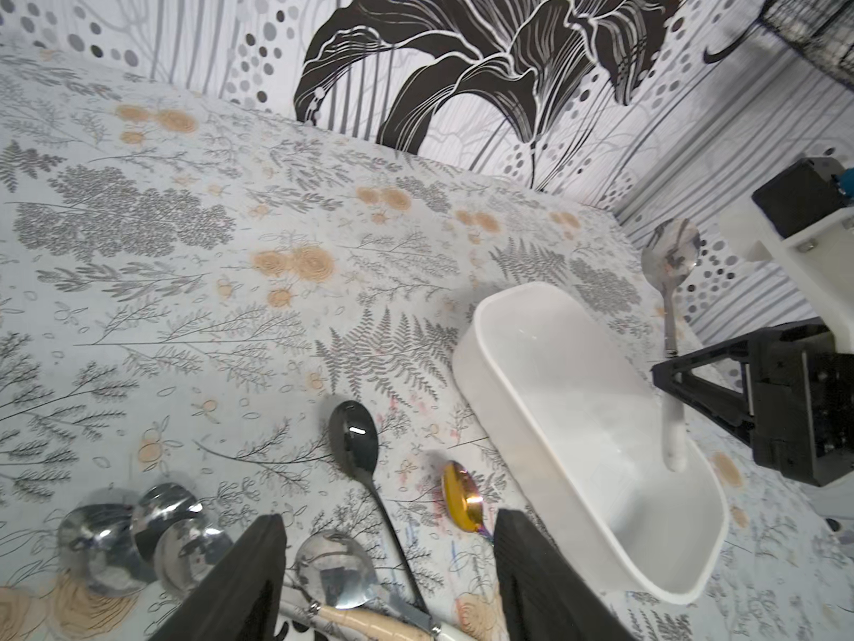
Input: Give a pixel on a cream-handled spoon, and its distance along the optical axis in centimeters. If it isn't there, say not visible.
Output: (364, 622), 21.7 centimetres
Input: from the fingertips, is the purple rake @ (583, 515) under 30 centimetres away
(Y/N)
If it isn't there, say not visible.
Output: not visible
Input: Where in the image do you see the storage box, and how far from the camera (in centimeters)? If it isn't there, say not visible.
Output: (559, 389), 38.8 centimetres
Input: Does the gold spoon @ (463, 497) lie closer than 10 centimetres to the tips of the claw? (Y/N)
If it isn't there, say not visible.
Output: N
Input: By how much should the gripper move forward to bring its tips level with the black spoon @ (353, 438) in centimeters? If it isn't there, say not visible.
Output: 13.0
